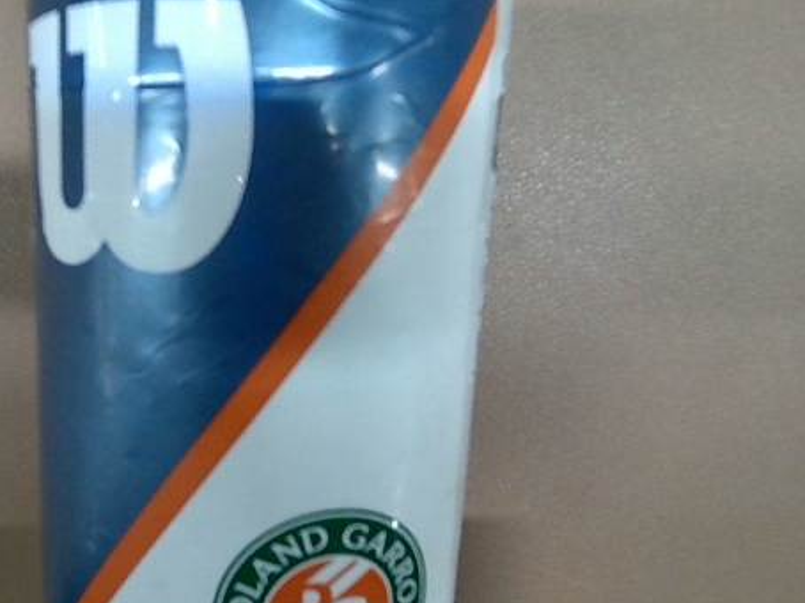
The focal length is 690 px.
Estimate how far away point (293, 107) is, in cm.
7.5
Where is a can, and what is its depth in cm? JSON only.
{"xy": [268, 89], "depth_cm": 7.5}
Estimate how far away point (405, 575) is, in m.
0.094
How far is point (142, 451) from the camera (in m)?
0.085
